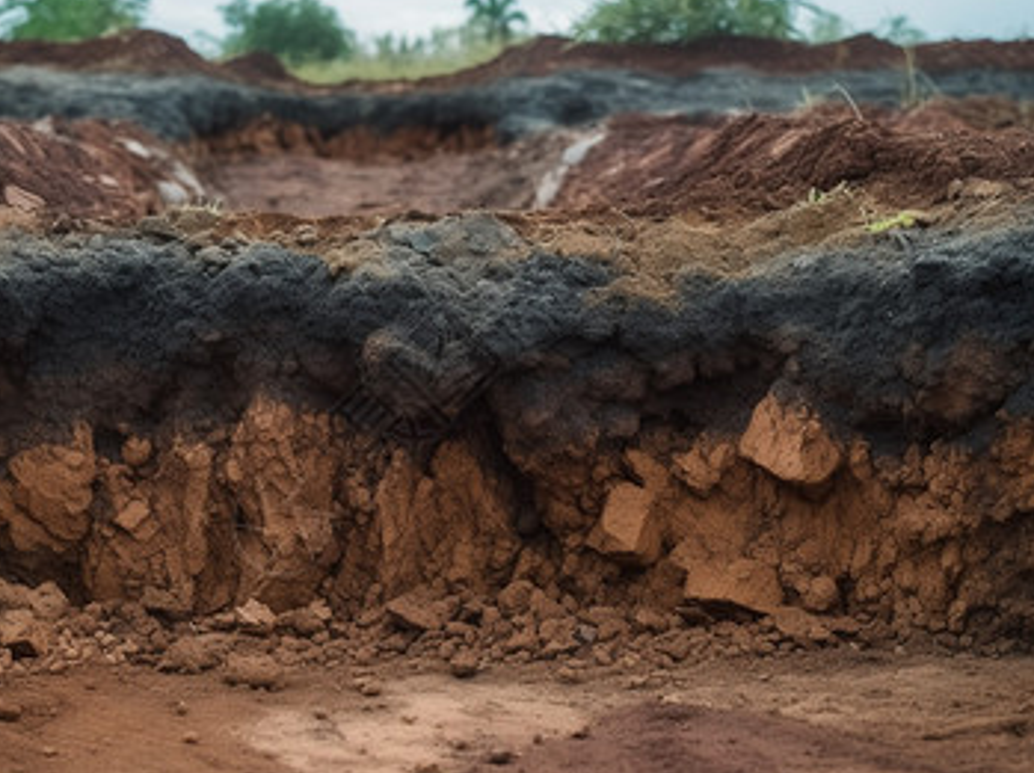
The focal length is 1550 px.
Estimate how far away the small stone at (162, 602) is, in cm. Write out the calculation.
Edge pixels: (140, 597), (191, 613)
Real size ~ 17.2 cm
Size in the image = sqrt((191 - 140)**2 + (613 - 597)**2) = 53 px
Depth = focal length * real size / size in the image = 1550 * 17.2 / 53 = 503.0 cm
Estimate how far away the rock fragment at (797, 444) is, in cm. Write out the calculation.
Edge pixels: (750, 416), (837, 470)
Real size ~ 32.0 cm
Size in the image = sqrt((837 - 750)**2 + (470 - 416)**2) = 102 px
Depth = focal length * real size / size in the image = 1550 * 32.0 / 102 = 486.3 cm
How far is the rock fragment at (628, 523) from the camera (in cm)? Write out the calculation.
Edge pixels: (626, 482), (626, 563)
Real size ~ 26.2 cm
Size in the image = 563 - 482 = 81 px
Depth = focal length * real size / size in the image = 1550 * 26.2 / 81 = 501.4 cm
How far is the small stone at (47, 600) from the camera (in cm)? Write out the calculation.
Edge pixels: (30, 602), (70, 602)
Real size ~ 12.6 cm
Size in the image = 70 - 30 = 40 px
Depth = focal length * real size / size in the image = 1550 * 12.6 / 40 = 488.2 cm
